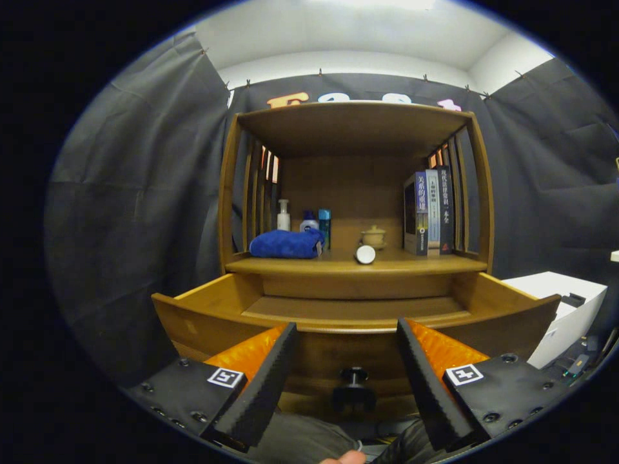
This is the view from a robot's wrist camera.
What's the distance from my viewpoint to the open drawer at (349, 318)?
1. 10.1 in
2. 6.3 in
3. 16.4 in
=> 3
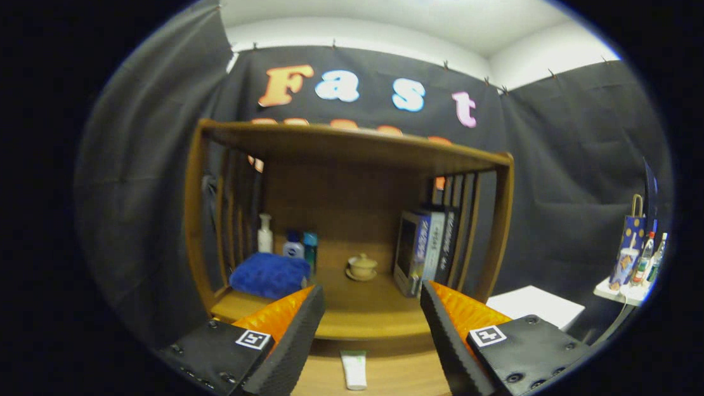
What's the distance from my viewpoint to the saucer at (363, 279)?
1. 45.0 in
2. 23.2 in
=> 2
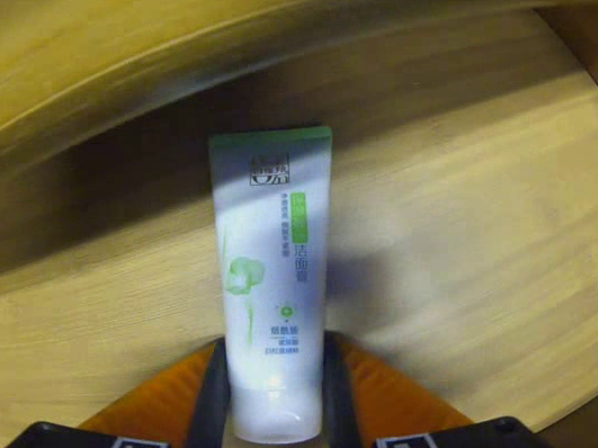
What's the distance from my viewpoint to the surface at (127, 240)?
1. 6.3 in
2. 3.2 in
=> 1
